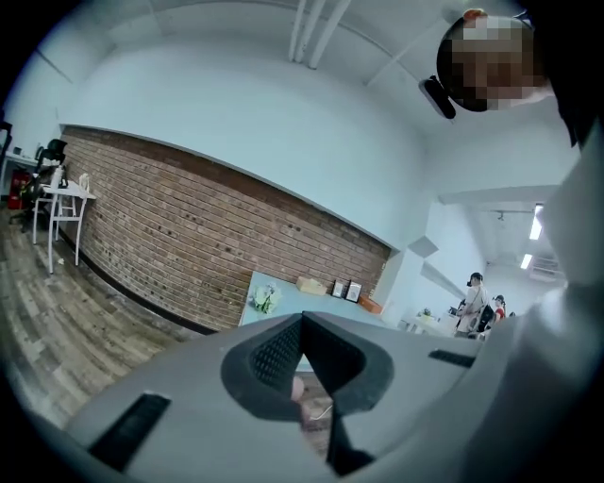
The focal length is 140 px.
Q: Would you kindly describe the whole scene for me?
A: This is a wide fisheye view of a bright indoor space with white upper walls, a brick lower section and a wood-look floor. A dark gripper is in the foreground, with a pale table holding a few items beyond it. A person with a blurred face is at the upper right, and more people are in the background on the right.
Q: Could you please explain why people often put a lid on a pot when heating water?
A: A lid keeps heat and steam in, so the water boils sooner and less energy is used.
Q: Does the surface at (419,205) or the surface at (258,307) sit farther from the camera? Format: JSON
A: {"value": "surface at (419,205)"}
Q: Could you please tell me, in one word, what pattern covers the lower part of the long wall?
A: Brick
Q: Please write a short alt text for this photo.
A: A fisheye view past a dark gripper shows a bright room with a table, a long wall and people in the background.
